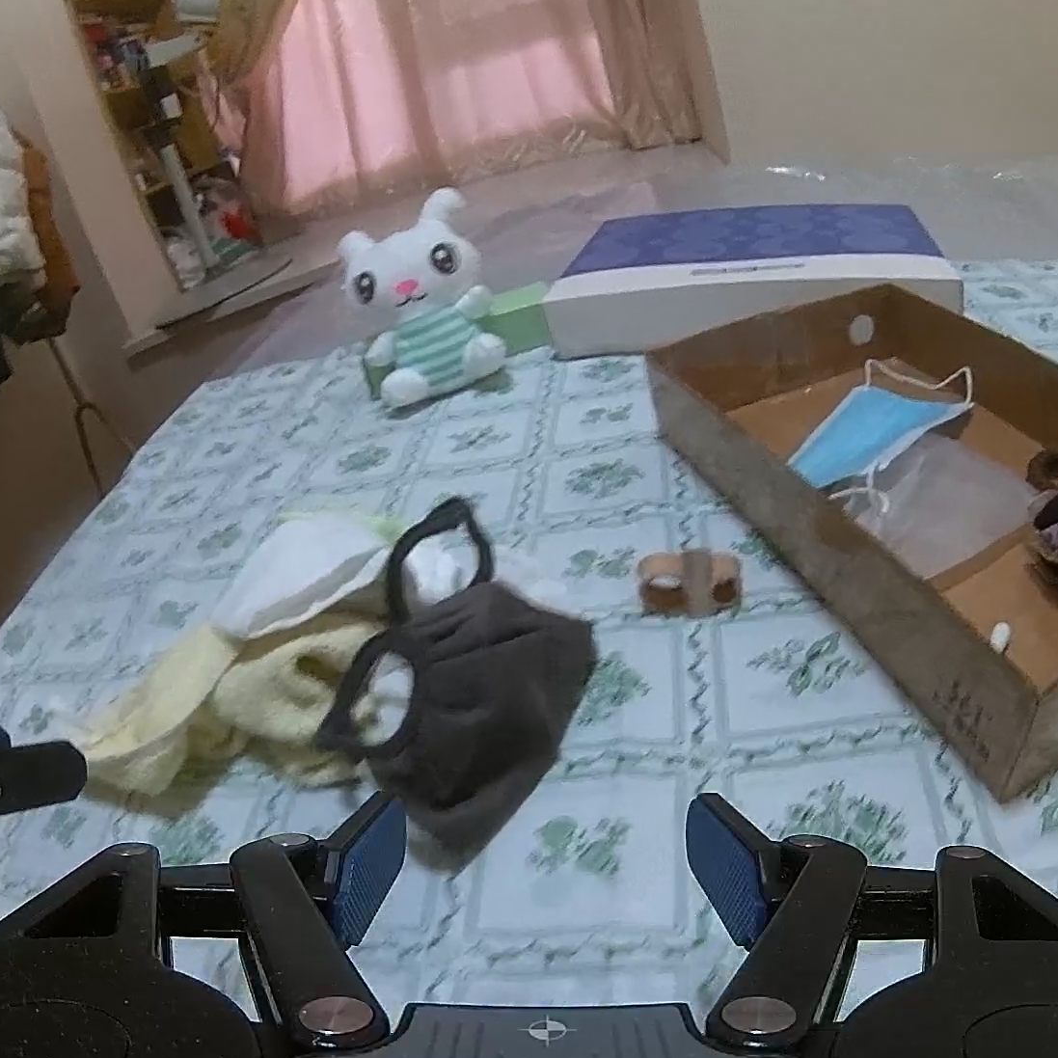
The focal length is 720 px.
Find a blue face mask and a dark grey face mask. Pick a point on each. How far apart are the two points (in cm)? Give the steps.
Blue face mask: at (872, 426), depth ≈ 41.9 cm
Dark grey face mask: at (501, 669), depth ≈ 27.6 cm
Difference in the image plane ≈ 27.1 cm
Depth difference = 41.9 − 27.6 = 14.3 cm
Straight-line distance = √(difference in the image plane² + depth difference²) = √(27.1² + 14.3²) = 30.6 cm
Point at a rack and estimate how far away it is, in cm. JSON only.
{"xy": [84, 404], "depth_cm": 139.0}
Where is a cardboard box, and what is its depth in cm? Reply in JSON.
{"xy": [743, 392], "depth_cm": 47.2}
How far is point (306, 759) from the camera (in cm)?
32.0
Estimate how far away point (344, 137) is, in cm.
175.6
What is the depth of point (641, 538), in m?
0.40
